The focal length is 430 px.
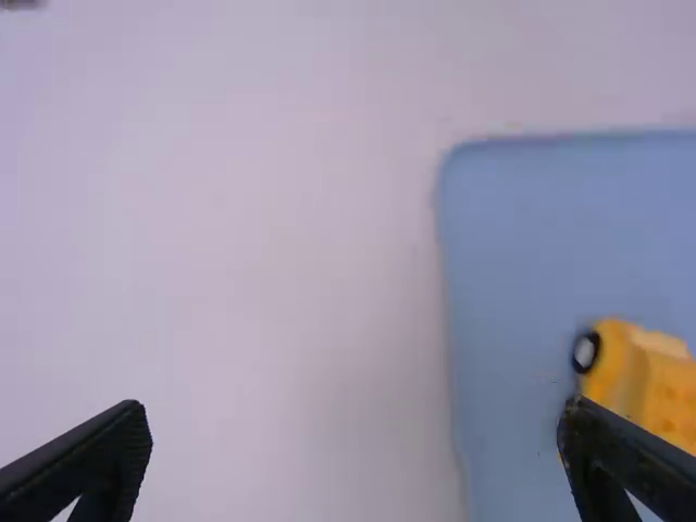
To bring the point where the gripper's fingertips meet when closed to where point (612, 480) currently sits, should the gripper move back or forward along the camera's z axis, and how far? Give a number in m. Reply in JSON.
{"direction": "back", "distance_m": 0.017}

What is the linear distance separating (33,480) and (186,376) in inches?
8.91

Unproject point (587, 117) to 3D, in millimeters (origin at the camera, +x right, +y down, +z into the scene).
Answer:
(179, -111, 317)

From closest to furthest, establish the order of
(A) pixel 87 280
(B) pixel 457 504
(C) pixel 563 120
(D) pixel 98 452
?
(D) pixel 98 452
(B) pixel 457 504
(A) pixel 87 280
(C) pixel 563 120

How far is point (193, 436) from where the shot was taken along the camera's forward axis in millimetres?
269

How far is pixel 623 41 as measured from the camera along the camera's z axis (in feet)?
1.096

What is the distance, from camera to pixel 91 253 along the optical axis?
295mm

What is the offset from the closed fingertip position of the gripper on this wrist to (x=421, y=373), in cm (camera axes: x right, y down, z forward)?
(4.6, 3.5, 18.2)

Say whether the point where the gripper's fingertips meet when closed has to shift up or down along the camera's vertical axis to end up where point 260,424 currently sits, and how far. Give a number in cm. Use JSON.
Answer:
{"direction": "down", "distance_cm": 6.6}

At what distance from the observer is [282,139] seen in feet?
1.033

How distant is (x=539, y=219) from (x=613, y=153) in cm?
7.9

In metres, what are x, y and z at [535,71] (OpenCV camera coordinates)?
(0.144, -0.151, 0.328)

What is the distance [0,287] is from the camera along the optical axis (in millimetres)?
290

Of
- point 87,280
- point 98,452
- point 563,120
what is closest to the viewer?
point 98,452

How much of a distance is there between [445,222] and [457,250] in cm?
2.2

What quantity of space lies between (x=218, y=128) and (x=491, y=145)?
0.665 feet

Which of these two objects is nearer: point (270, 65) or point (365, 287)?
point (365, 287)

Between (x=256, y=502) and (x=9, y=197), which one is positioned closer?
(x=256, y=502)

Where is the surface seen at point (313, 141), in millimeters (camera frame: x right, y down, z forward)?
(-26, -92, 314)

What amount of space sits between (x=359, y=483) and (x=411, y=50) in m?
0.314

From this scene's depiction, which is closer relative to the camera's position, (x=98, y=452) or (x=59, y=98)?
(x=98, y=452)

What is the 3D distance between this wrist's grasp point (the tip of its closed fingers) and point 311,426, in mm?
189

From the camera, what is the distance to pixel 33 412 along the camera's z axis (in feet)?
0.894

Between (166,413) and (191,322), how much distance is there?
6.0 centimetres

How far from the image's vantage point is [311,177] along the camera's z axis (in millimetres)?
308

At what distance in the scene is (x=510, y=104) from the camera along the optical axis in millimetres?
321

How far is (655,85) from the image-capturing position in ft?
1.065
